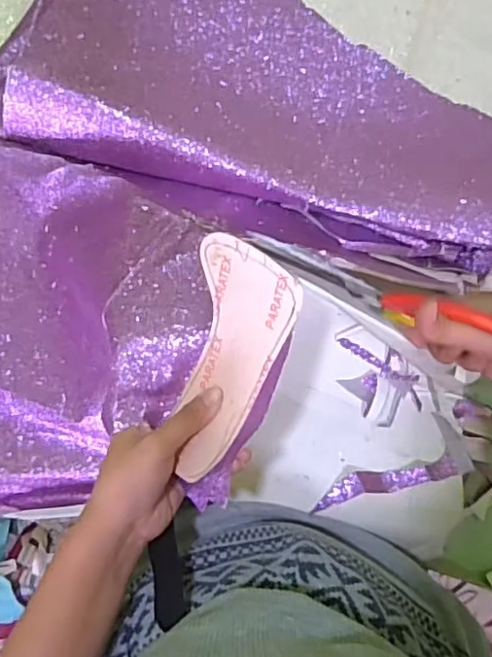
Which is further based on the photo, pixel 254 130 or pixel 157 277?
pixel 254 130

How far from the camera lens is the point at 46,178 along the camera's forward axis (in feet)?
1.596

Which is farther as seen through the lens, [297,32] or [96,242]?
[297,32]

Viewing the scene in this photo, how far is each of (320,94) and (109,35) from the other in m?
0.190

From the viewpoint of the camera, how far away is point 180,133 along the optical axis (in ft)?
1.576

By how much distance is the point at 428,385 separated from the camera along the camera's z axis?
550 millimetres

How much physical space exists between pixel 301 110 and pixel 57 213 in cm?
23.1

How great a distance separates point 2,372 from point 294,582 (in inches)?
11.51

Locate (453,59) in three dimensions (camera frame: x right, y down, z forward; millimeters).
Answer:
(209, -272, 593)

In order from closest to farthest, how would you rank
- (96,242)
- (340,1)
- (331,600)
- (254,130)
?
(331,600), (96,242), (254,130), (340,1)

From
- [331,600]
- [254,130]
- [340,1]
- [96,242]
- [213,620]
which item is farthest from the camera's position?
[340,1]

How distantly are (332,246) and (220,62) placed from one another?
0.613 feet

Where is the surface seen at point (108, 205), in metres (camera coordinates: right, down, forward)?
(-0.107, -0.096, 0.458)

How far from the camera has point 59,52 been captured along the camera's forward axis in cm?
46.4

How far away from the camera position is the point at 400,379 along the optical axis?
21.71 inches

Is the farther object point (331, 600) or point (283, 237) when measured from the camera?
point (283, 237)

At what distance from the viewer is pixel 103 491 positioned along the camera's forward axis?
1.236 feet

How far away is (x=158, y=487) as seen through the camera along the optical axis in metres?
0.381

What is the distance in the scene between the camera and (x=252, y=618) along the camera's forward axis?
1.092 feet

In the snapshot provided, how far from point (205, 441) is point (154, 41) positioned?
1.116ft

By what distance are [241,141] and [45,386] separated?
0.863ft

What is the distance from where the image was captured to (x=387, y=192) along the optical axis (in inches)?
20.37

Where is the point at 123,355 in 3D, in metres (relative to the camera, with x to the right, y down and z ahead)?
(-0.082, 0.018, 0.400)
